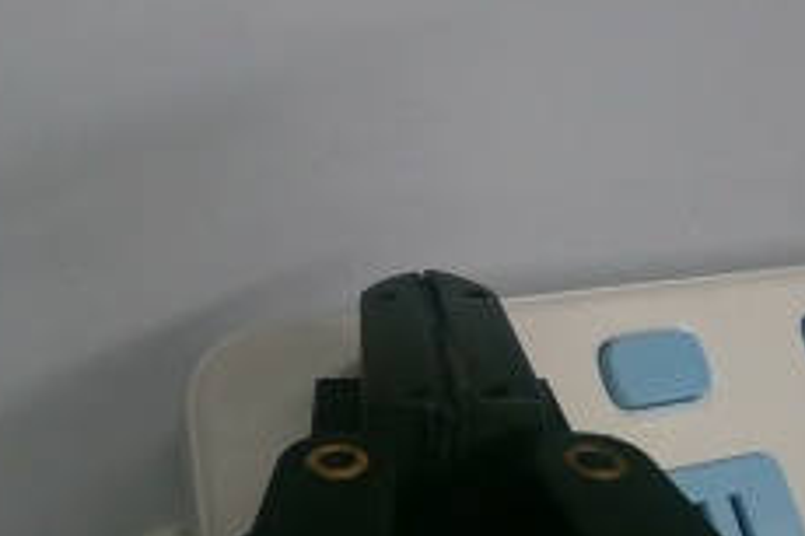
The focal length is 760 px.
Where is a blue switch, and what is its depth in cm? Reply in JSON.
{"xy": [656, 369], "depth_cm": 12.3}
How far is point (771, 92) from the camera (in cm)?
19.8
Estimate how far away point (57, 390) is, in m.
0.13
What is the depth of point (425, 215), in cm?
16.1
